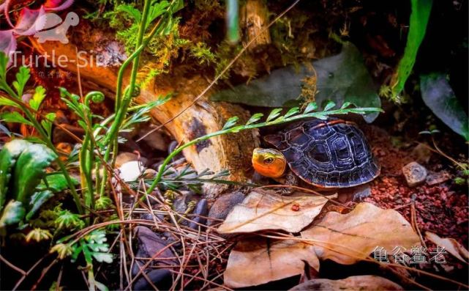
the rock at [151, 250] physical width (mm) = 40
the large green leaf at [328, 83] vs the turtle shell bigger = large green leaf
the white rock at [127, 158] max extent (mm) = 37
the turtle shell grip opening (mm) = 81
